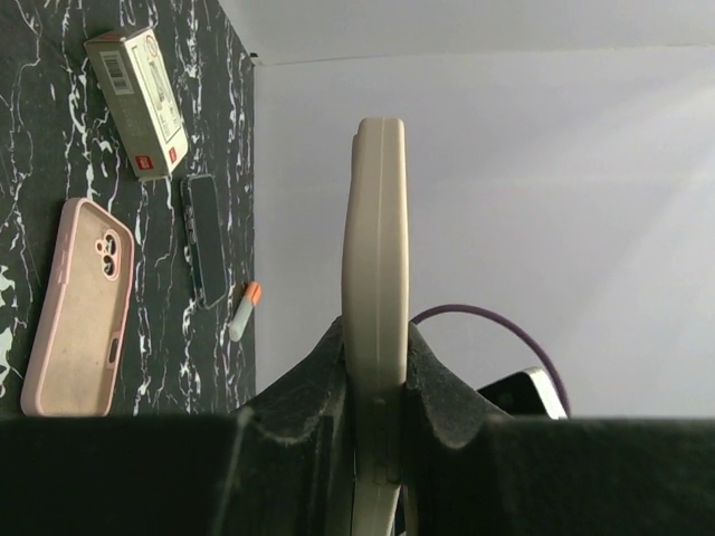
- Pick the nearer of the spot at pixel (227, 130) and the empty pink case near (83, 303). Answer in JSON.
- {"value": "empty pink case near (83, 303)"}
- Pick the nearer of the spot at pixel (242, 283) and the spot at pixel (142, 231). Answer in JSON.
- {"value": "spot at pixel (142, 231)"}
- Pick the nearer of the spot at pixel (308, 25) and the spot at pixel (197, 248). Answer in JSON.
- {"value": "spot at pixel (197, 248)"}
